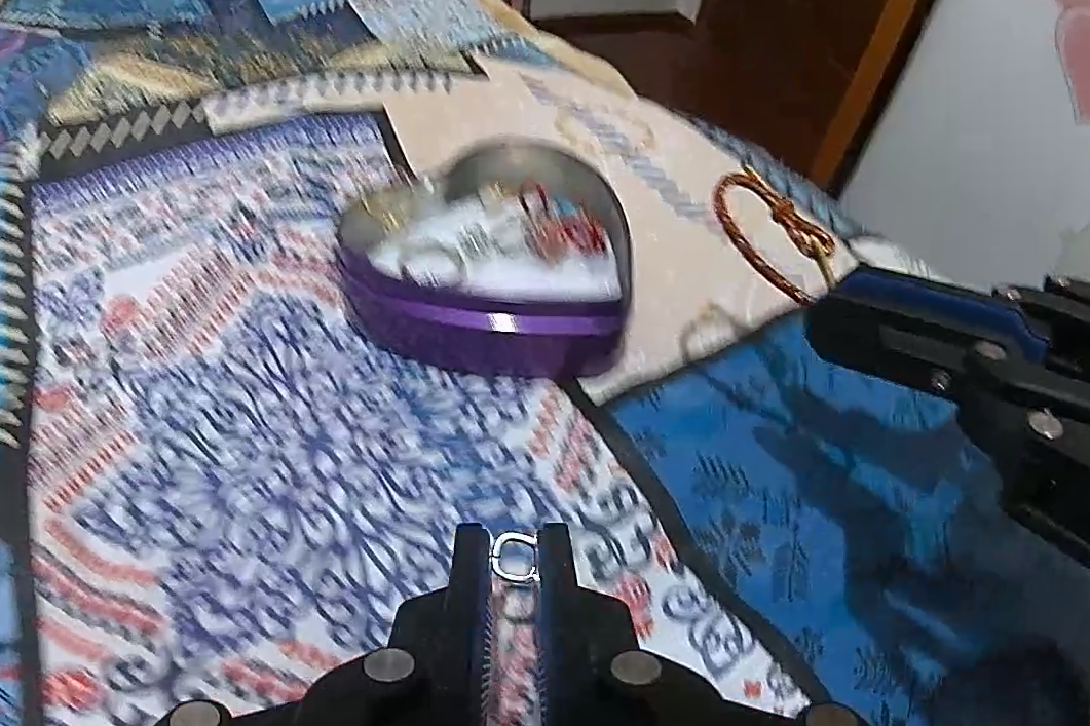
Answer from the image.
- grip width for the purple heart-shaped jewelry box: 91 millimeters
- sensor-to-patterned bedspread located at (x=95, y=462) distance: 154 millimeters
- point-to-point distance the patterned bedspread located at (x=95, y=462)–the purple heart-shaped jewelry box located at (x=449, y=329): 115 millimeters
- viewer distance to the purple heart-shaped jewelry box: 185 millimeters
